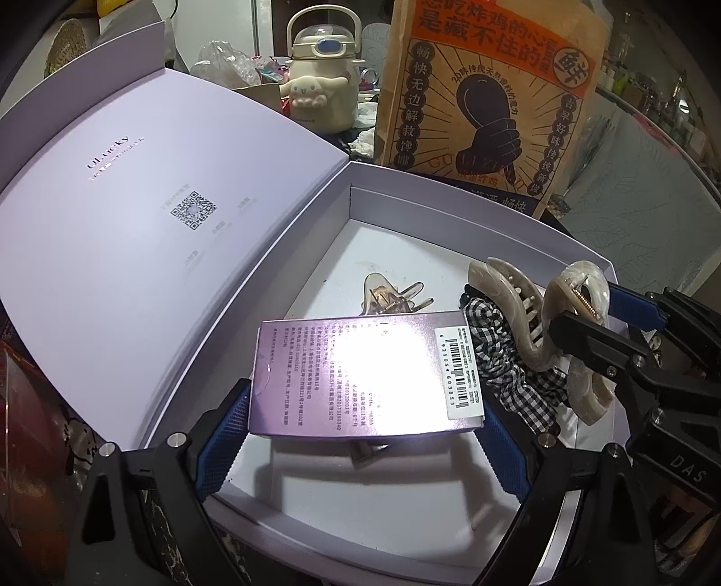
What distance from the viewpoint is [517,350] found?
0.14 meters

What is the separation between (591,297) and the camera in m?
0.11

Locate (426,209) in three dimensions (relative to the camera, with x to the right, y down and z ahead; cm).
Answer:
(4.9, -7.0, 19.1)

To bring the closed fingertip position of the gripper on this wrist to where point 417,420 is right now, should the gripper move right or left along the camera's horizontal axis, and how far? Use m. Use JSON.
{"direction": "right", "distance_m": 0.021}

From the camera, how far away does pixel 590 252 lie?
150 millimetres

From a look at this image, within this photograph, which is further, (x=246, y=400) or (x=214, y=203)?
(x=214, y=203)

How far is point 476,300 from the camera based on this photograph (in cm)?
15.1

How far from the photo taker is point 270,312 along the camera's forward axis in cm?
15.1

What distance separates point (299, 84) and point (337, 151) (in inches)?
6.95

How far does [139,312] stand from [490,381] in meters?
0.18

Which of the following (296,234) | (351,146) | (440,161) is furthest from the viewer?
(351,146)

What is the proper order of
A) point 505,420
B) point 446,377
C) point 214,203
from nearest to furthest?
1. point 505,420
2. point 446,377
3. point 214,203

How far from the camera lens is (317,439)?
9.4cm

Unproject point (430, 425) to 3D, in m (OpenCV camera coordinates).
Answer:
(0.025, 0.043, 0.091)

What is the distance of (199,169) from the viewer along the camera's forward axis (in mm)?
123

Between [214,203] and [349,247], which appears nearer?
[214,203]

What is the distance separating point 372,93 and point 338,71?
22.7cm

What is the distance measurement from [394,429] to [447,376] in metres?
0.03

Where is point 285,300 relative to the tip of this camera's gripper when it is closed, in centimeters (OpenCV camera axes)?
(-4.5, -3.7, 3.4)

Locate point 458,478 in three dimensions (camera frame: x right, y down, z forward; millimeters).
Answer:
(54, 94, 122)

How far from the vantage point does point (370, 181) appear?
189 mm

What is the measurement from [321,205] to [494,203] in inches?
4.60

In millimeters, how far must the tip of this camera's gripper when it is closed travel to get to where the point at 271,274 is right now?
69

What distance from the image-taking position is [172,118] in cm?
12.3

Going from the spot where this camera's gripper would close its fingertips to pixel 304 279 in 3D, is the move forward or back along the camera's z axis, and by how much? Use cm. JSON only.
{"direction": "forward", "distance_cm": 5.1}

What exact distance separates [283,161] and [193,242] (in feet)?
0.26

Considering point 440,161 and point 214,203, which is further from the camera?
point 440,161
